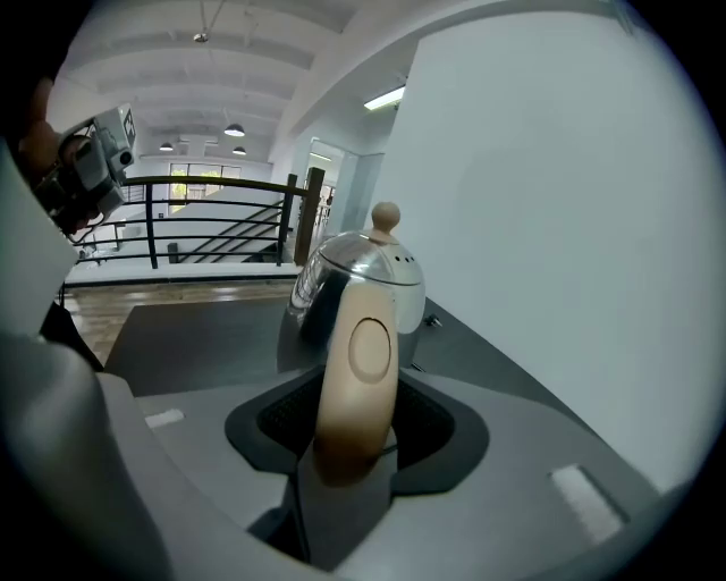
- Compute the depth of point x=465, y=317 in camera coordinates.
[a] 29.2 cm
[b] 48.3 cm
- b
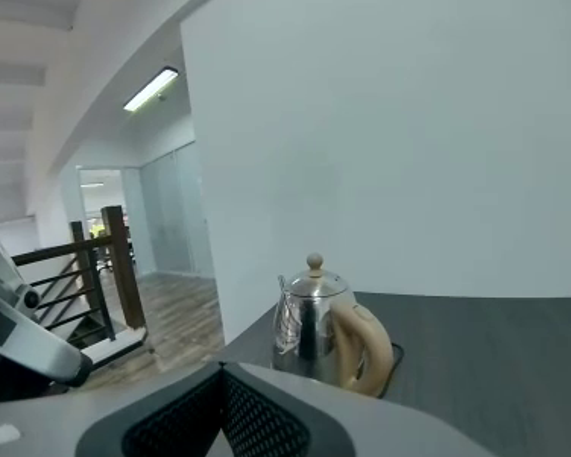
- Compute the depth of point x=122, y=327 in camera coordinates.
[a] 321.8 cm
[b] 172.4 cm
- b
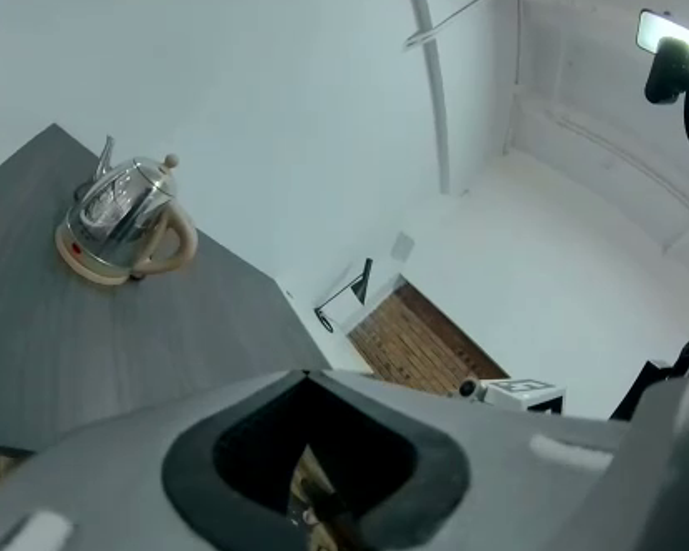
- Compute the depth of point x=405, y=275 in camera coordinates.
[a] 198.5 cm
[b] 42.0 cm
[c] 91.3 cm
- a
